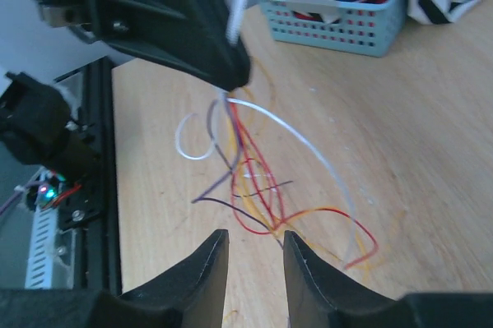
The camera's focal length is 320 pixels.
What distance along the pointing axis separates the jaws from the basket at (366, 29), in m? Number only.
0.370

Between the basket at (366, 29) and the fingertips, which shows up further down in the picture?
the fingertips

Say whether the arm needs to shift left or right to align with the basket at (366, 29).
right

